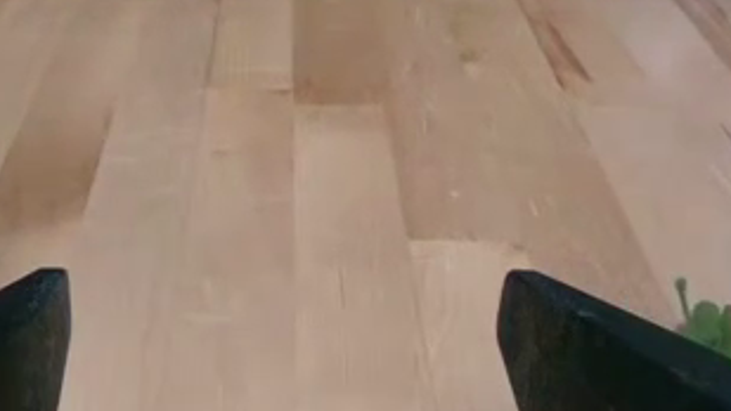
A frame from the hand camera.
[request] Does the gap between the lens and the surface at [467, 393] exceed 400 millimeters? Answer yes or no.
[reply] no
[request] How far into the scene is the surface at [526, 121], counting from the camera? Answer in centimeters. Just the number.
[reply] 40.2
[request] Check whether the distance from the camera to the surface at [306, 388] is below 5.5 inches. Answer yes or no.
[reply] no
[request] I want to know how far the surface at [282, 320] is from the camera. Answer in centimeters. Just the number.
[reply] 29.2
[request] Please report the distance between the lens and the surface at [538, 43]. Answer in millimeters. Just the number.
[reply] 463
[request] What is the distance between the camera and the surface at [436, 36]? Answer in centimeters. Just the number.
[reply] 46.1
